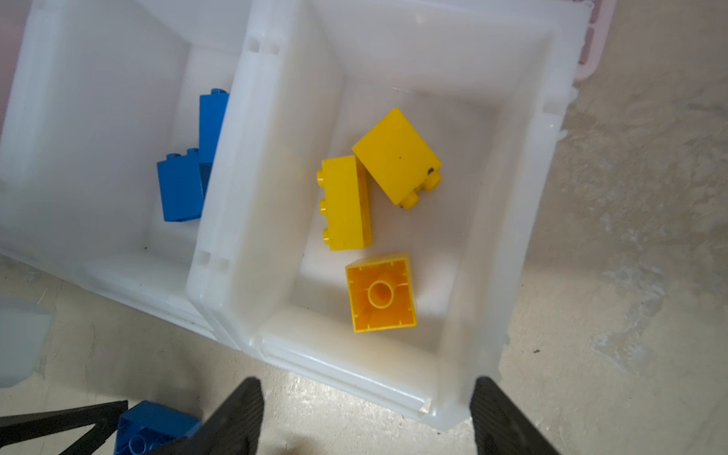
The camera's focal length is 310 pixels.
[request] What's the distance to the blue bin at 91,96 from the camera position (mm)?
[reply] That's 171mm.
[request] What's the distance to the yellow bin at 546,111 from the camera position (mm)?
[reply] That's 109mm.
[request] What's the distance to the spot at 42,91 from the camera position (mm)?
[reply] That's 152mm.
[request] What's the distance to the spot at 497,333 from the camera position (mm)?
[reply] That's 112mm.
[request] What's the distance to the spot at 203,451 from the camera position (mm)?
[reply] That's 67mm.
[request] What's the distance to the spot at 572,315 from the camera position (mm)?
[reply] That's 178mm.
